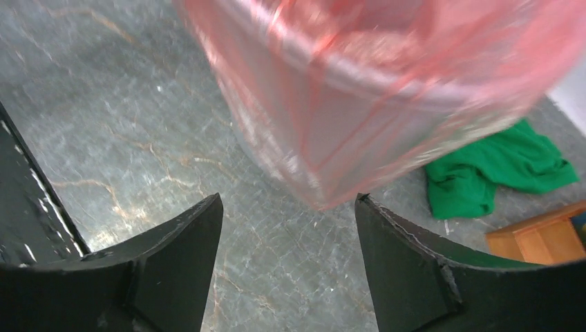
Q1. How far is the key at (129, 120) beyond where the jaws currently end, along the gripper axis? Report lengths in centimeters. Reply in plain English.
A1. I can't answer that: there isn't a key in the photo.

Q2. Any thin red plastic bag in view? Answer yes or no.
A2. Yes

